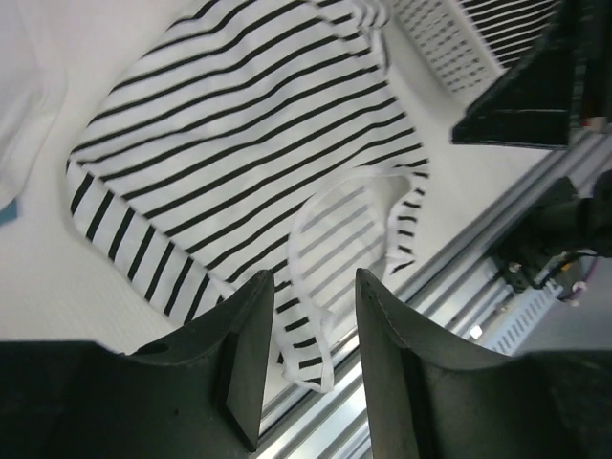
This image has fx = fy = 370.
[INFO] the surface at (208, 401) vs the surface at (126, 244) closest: The surface at (208, 401).
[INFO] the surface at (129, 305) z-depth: 29 cm.
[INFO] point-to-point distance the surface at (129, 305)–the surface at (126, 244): 5 cm.
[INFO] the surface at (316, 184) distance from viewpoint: 36 cm.
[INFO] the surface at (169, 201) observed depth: 29 cm.
